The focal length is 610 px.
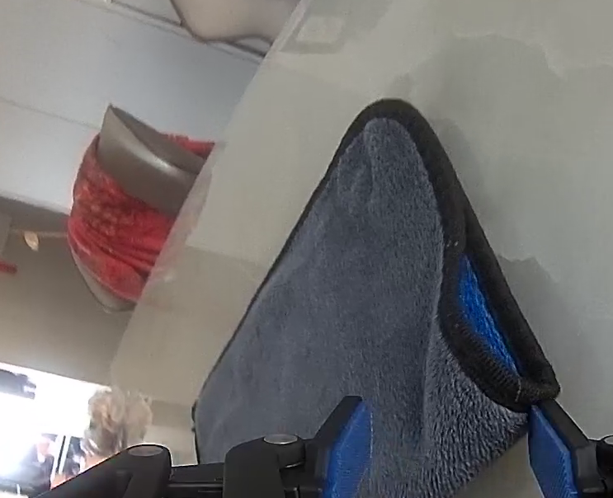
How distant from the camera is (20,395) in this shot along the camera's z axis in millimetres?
2978

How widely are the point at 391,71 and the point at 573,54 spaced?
128 mm

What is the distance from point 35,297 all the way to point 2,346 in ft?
1.017

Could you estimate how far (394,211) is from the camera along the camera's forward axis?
233mm

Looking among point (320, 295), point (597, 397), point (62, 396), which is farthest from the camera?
point (62, 396)

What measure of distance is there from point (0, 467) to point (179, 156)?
16.193 feet

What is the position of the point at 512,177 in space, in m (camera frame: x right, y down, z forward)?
(0.066, -0.024, 0.191)

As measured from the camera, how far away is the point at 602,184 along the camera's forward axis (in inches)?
6.09

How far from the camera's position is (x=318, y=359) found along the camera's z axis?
24.6 centimetres

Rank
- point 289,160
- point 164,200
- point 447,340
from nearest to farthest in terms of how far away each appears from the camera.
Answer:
point 447,340 < point 289,160 < point 164,200

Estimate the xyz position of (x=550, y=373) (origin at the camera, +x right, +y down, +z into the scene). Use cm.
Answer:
(6.1, 3.2, 14.6)

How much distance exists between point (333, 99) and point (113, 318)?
289.6 cm

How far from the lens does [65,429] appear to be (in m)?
3.323

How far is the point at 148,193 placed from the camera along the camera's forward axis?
112.8 cm

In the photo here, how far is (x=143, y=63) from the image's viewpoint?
138.3 centimetres

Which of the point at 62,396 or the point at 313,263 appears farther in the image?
the point at 62,396

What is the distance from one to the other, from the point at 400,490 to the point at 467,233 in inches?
3.26

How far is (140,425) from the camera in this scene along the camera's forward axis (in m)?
0.676

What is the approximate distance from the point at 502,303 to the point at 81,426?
11.678 ft

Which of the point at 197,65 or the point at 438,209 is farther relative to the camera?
the point at 197,65

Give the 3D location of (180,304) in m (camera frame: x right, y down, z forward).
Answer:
(-0.123, 0.052, 0.588)

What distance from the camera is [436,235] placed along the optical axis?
20.4 centimetres

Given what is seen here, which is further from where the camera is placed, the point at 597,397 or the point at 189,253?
the point at 189,253
